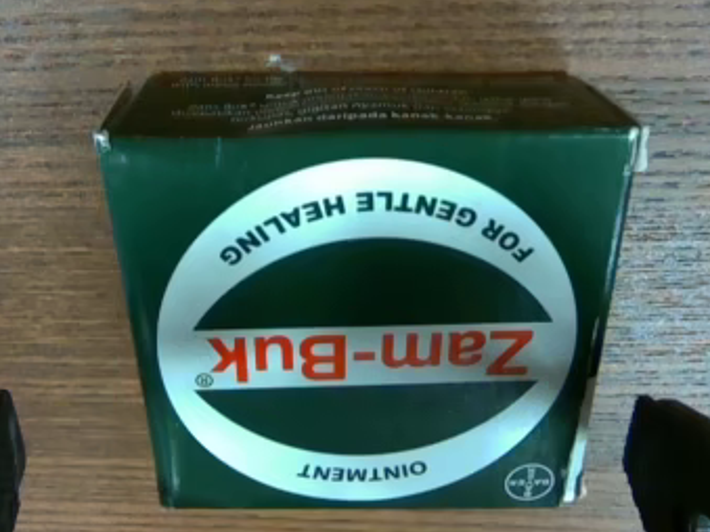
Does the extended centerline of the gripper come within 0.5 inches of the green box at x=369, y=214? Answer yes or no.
no
